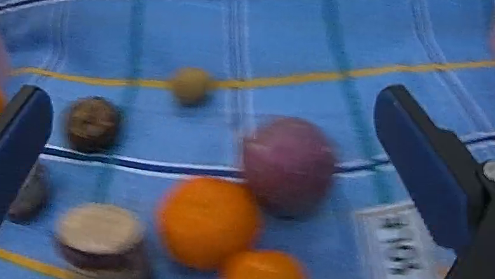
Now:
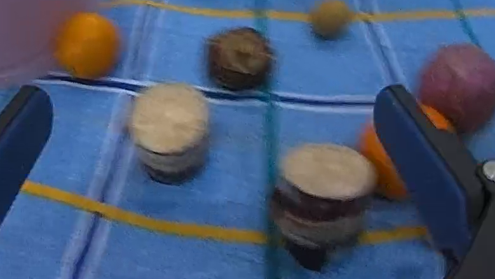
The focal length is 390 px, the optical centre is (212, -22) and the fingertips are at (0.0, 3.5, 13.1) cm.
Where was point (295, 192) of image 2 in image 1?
[63, 239]
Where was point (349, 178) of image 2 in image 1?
[105, 237]
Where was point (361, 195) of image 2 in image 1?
[117, 252]
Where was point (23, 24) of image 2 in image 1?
out of view
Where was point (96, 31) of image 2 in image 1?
out of view
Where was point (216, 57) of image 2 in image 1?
[66, 122]
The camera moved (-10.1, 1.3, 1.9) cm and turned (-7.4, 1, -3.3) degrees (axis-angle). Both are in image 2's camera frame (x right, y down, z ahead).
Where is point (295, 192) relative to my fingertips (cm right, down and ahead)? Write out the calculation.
Match in image 1: (63, 239)
Lens distortion: too large to triangulate
Estimated depth ~ 12.1 cm
Right of the camera ~ 3.0 cm
Down from the camera ~ 7.6 cm
From the fingertips = (right, down, depth) - fingertips = (3.0, 7.6, 12.1) - (0.0, 3.5, 13.1) = (3.0, 4.1, -1.0) cm
Between the fingers? no
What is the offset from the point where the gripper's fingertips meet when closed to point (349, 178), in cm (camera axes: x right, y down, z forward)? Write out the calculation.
Match in image 1: (105, 237)
Lens distortion: too large to triangulate
Estimated depth ~ 12.3 cm
Right of the camera ~ 5.0 cm
Down from the camera ~ 7.3 cm
From the fingertips = (right, down, depth) - fingertips = (5.0, 7.3, 12.3) - (0.0, 3.5, 13.1) = (5.0, 3.8, -0.8) cm
Between the fingers? no
